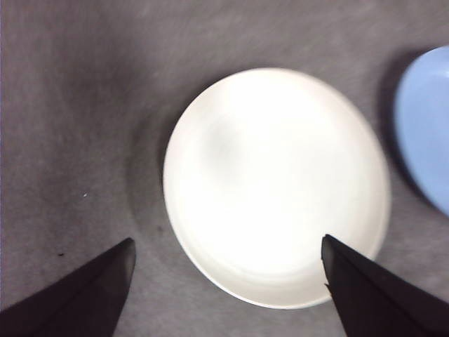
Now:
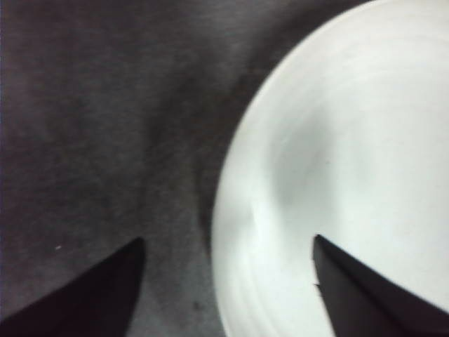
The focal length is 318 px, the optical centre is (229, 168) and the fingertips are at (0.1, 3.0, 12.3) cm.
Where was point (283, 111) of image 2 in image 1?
[198, 123]
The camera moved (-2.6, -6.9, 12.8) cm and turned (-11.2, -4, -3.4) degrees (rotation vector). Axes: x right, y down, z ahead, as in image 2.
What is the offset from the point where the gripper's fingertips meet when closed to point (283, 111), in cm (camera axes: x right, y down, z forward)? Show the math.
Same point in image 1: (198, 123)
Lens distortion: small
Corrected for the turn = (198, 123) rotated by (11.2, 4, 3.4) degrees = (224, 56)
Disparity in x = 224 - 283 = -59 px
Pixels from centre = 224 - 229 = -5 px
Depth = (focal length * move right - pixels from centre * move ahead) / disparity = (318 * (-2.6) - (-5) * 12.8) / (-59) = (-826.8 - (-64)) / (-59) = -762.8 / (-59) = 12.9 cm
Right of the camera = (x - centre x) * depth / focal length = (283 - 229) * 12.9 / 318 = 2.2 cm
Down from the camera = (y - centre y) * depth / focal length = (111 - 168) * 12.9 / 318 = -2.3 cm
From the fingertips = (right, down, depth) - fingertips = (2.2, -2.3, 12.9) - (0.1, 3.0, 12.3) = (2.1, -5.3, 0.6) cm
Between the fingers? no
